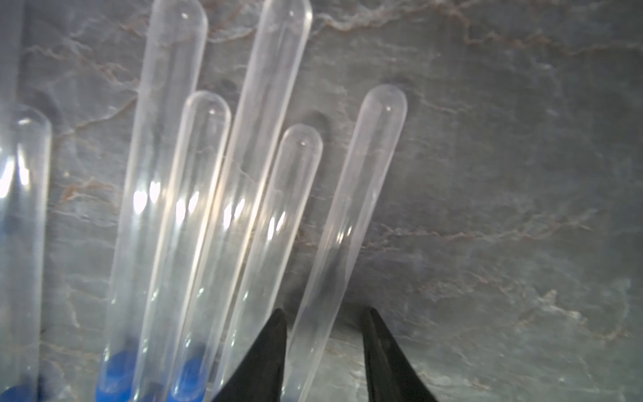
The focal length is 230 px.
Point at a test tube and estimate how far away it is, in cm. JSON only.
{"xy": [382, 112], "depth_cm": 7.6}
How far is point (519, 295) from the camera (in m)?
0.090
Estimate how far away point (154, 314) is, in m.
0.103
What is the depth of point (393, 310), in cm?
9.5
